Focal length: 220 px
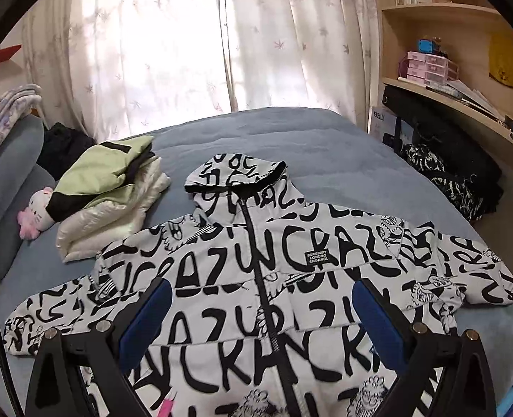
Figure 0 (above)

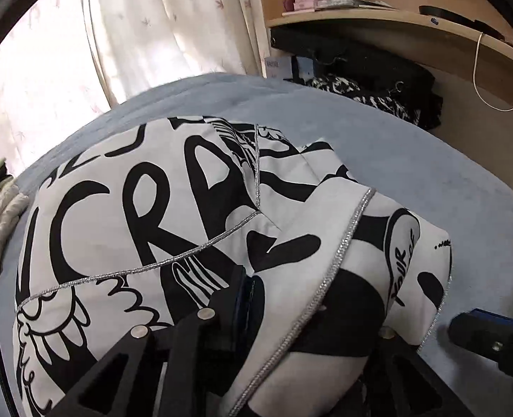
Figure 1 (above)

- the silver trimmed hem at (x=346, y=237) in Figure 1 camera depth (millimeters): 84
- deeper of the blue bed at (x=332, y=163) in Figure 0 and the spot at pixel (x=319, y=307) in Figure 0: blue bed at (x=332, y=163) in Figure 0
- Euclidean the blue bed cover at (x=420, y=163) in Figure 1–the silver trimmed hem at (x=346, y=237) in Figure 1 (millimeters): 224
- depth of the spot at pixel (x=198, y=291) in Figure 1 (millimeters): 142
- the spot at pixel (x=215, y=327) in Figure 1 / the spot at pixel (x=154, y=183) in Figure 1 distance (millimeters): 137
